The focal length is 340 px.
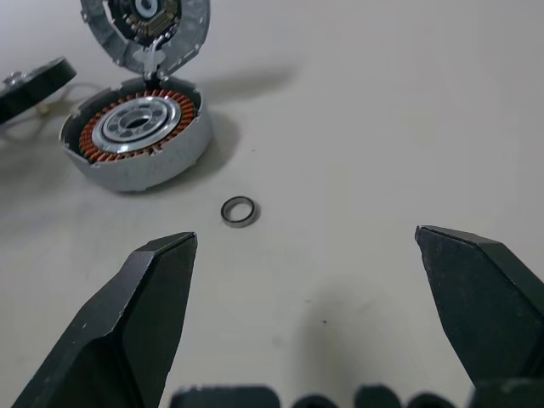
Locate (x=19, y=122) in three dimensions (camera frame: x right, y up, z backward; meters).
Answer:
(-0.207, 0.067, -0.275)

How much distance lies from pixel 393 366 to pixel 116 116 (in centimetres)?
20.6

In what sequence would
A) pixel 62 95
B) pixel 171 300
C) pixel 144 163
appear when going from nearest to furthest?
pixel 171 300
pixel 144 163
pixel 62 95

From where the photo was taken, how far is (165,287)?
0.255 ft

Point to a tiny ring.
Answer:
[240,211]

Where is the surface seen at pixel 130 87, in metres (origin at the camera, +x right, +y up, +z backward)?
(-0.096, 0.080, -0.232)

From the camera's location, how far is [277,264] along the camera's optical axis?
0.537 ft

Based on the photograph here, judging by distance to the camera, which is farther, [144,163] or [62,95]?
[62,95]

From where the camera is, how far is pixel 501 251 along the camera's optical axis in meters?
0.075

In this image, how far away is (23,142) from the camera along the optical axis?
0.258 meters

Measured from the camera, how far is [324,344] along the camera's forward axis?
139 millimetres

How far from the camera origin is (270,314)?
0.150 metres

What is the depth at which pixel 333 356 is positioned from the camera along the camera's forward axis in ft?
0.446

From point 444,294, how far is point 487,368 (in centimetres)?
2.0

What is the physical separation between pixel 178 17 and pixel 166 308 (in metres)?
0.206

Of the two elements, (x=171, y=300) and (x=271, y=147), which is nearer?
(x=171, y=300)

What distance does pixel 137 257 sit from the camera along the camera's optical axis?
0.251 ft
